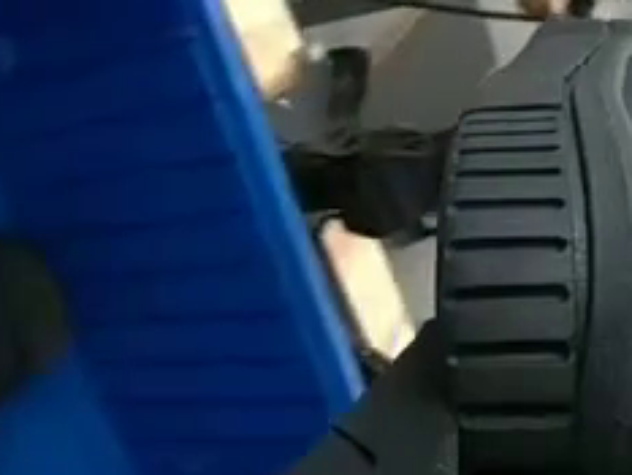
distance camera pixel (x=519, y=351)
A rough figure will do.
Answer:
From where the picture was taken, pixel (x=519, y=351) is about 8 cm away.
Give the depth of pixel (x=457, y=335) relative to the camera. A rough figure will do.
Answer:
From where the picture was taken, pixel (x=457, y=335) is about 8 cm away.
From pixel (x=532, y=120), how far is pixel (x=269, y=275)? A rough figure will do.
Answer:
The direct distance between pixel (x=532, y=120) and pixel (x=269, y=275) works out to 42 cm.
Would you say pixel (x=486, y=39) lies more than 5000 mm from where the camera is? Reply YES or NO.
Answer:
NO
